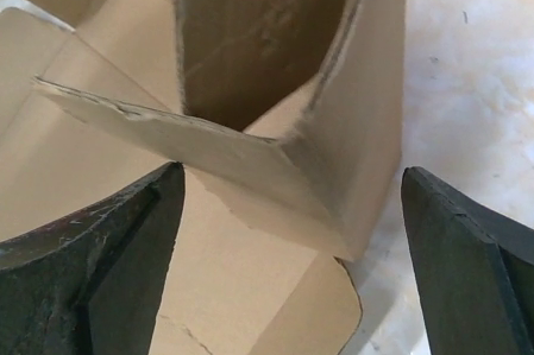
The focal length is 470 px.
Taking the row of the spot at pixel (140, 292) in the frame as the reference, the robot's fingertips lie above it.
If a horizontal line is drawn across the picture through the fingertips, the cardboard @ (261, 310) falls below it.
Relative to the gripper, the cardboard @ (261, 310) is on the left.
